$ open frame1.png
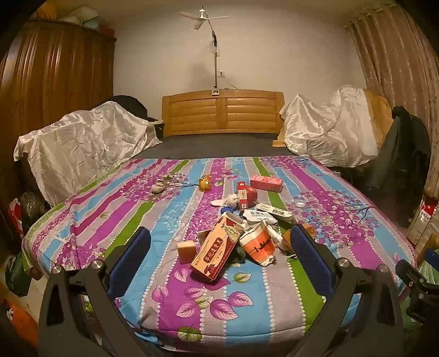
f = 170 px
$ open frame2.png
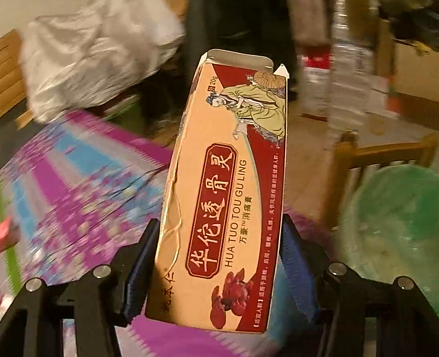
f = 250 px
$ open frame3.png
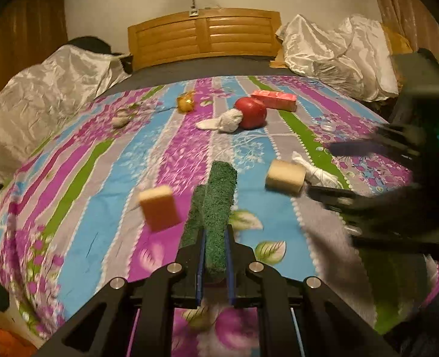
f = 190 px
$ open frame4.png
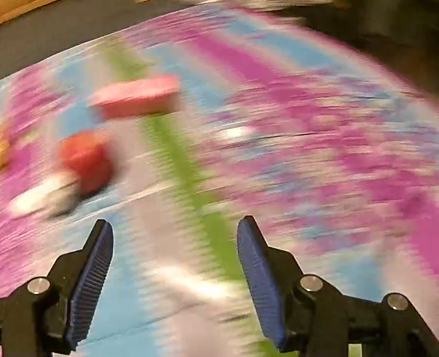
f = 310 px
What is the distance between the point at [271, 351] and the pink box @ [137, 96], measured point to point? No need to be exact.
15 inches.
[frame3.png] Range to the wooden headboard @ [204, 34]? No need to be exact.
53 inches.
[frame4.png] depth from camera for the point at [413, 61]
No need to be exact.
48 inches.
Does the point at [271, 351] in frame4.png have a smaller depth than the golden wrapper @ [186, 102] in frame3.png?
Yes.
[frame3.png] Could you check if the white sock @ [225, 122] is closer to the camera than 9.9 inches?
No.
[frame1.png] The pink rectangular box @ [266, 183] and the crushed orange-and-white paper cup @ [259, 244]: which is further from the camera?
The pink rectangular box.
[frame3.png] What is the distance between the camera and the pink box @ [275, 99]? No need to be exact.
19 inches.
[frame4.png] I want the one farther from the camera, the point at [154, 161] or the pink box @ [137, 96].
The pink box @ [137, 96].
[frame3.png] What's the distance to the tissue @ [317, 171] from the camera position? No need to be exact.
9 inches.
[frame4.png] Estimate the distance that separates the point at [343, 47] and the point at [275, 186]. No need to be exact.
16 inches.
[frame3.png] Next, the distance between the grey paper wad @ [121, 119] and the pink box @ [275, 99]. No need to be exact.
18 inches.
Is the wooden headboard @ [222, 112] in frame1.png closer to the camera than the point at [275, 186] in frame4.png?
No.
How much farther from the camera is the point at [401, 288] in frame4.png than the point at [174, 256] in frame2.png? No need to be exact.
5 inches.
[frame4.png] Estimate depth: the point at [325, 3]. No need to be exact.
48 inches.
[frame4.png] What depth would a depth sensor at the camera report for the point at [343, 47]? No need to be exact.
22 inches.
